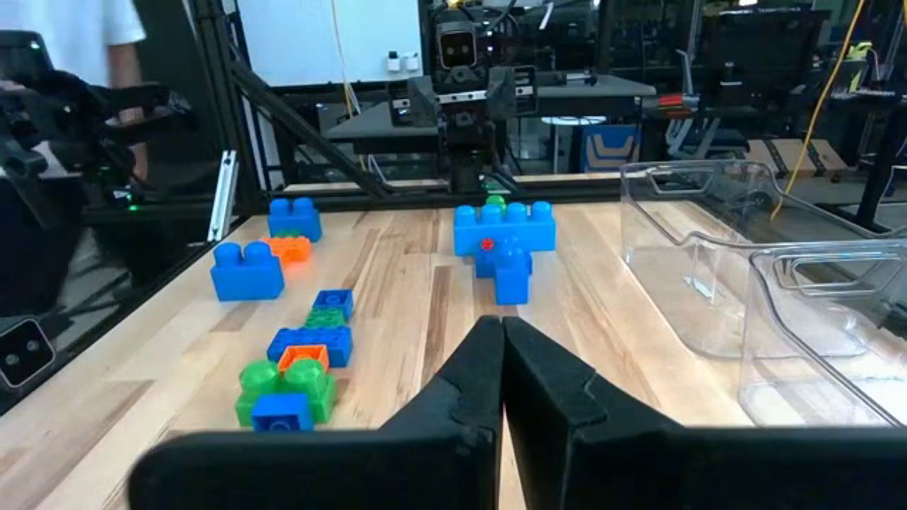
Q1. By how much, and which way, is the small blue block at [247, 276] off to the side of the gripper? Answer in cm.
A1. 23.7 to the left

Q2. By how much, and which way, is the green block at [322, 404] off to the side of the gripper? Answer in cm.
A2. 11.0 to the left

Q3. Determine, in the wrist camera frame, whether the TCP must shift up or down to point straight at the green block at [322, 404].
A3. down

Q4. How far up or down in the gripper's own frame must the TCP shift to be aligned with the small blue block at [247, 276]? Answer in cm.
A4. 13.4 down

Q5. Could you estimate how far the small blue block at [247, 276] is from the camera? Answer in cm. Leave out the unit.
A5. 48.3

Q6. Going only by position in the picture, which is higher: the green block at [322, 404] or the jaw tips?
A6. the jaw tips

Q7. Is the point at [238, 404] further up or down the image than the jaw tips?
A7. down

